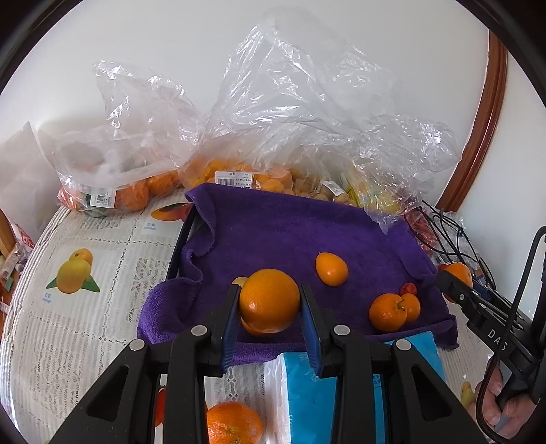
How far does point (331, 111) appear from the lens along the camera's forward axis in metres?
0.118

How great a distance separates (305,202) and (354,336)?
23.9 centimetres

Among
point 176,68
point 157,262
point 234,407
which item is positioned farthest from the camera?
point 176,68

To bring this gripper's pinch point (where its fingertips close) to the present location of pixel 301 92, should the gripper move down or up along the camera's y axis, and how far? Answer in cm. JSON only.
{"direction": "up", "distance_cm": 13.2}

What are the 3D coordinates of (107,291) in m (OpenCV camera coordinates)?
(-0.167, 0.056, 0.164)

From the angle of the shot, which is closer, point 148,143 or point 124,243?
point 148,143

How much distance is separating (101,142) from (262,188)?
217 mm

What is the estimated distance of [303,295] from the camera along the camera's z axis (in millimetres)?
103

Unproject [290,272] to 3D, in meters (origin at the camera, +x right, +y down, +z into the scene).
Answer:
(0.024, 0.039, 0.233)

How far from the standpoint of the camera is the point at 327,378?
0.104 meters

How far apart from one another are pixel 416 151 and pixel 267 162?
18.2 cm

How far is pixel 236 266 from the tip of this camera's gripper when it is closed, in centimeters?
9.8

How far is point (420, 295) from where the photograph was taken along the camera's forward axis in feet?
0.765

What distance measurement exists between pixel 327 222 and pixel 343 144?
11.9 cm

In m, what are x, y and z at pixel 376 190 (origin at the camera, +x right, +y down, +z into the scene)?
(0.142, -0.063, 0.247)

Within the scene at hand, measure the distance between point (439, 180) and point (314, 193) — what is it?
1.624ft

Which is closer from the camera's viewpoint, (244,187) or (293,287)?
(293,287)

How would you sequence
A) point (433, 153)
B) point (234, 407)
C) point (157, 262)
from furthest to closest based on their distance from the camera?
point (157, 262) > point (433, 153) > point (234, 407)

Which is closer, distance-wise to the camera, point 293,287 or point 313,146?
point 293,287

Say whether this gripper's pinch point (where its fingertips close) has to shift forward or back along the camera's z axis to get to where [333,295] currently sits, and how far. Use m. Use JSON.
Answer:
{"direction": "forward", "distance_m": 0.089}

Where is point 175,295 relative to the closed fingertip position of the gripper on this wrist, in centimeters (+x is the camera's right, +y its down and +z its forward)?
(-7.7, 1.3, 2.6)

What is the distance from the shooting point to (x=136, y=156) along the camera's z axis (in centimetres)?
16.8

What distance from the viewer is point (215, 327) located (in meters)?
0.077

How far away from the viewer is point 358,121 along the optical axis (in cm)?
11.4

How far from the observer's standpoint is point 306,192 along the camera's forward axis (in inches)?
12.13

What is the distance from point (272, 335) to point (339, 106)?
189 millimetres

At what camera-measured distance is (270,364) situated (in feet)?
0.467
